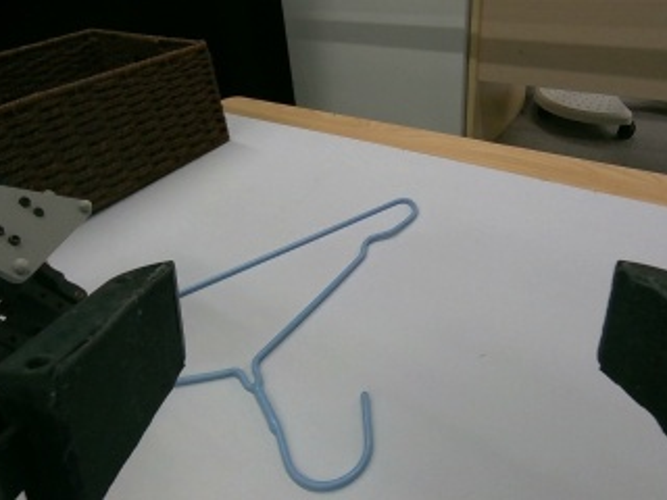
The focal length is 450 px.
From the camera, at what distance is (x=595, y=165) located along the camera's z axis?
0.45 m

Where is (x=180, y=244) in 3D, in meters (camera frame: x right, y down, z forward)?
(-0.135, -0.005, 0.407)

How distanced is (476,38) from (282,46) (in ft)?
1.95

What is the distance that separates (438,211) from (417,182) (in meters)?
0.06

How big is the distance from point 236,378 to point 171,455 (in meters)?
0.06

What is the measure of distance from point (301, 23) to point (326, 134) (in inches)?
50.27

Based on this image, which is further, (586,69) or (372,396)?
(586,69)

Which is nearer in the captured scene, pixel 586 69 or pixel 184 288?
pixel 184 288

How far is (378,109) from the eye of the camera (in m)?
1.66

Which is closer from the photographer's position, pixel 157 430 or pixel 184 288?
pixel 157 430

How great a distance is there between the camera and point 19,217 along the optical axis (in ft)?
0.68

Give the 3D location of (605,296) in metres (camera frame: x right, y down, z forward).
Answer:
(0.181, 0.031, 0.293)

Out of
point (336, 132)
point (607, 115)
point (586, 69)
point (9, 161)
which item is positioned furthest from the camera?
point (607, 115)

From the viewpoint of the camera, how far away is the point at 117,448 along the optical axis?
0.07m

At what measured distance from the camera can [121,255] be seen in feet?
1.33

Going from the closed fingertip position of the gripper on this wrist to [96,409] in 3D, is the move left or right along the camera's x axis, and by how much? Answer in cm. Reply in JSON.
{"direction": "left", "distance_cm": 4.6}

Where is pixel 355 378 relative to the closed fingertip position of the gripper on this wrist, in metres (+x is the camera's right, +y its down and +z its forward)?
(0.000, 0.070, 0.159)

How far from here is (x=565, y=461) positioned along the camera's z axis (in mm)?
215

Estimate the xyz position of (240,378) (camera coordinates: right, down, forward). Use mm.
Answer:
(-57, 79, 281)

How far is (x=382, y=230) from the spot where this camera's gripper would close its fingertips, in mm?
277

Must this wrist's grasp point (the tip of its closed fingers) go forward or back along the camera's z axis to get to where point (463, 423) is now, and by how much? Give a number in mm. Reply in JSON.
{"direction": "forward", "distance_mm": 126}

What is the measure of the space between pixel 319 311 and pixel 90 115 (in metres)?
0.30

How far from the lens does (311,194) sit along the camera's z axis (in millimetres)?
447

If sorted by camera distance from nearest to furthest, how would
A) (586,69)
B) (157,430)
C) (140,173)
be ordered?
(157,430) → (140,173) → (586,69)

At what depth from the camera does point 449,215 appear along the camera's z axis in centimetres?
39.0

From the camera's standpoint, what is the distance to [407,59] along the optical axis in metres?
1.50

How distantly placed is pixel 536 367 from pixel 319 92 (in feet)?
5.42
